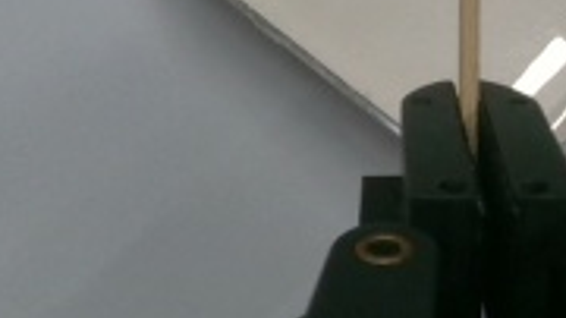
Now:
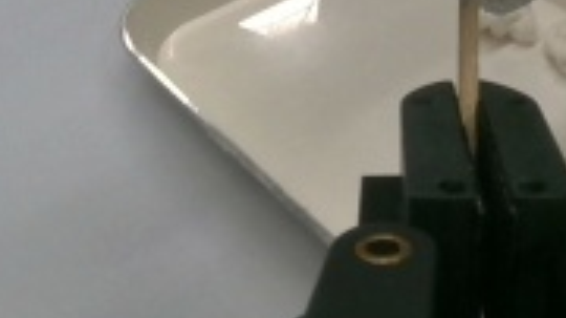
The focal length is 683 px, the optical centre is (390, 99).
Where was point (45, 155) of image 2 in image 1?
[79, 53]
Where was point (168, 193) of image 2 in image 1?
[215, 86]
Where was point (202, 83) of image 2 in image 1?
out of view
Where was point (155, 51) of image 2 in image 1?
out of view
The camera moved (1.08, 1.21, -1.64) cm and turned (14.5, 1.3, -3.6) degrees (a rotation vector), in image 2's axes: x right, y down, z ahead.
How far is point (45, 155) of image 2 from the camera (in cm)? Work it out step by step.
Match in image 1: (79, 53)
Lens distortion: small
With the camera's turn undone = (79, 53) rotated by (-14.5, -1.3, 3.6) degrees = (54, 207)
Disparity in y = 207 − 155 = 52 px
Pixels from centre = 207 − 99 = 108 px
Depth = (focal length × move down − pixels from centre × move ahead) / disparity = (683 × 1.21 − 108 × (-1.64)) / 52 = (826.43 − (-177.12)) / 52 = 1003.55 / 52 = 19.3 cm
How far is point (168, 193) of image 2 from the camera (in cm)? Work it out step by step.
Match in image 1: (215, 86)
Lens distortion: small
With the camera's turn undone = (215, 86) rotated by (-14.5, -1.3, 3.6) degrees = (189, 250)
Disparity in y = 250 − 193 = 57 px
Pixels from centre = 250 − 99 = 151 px
Depth = (focal length × move down − pixels from centre × move ahead) / disparity = (683 × 1.21 − 151 × (-1.64)) / 57 = (826.43 − (-247.64)) / 57 = 1074.07 / 57 = 18.8 cm
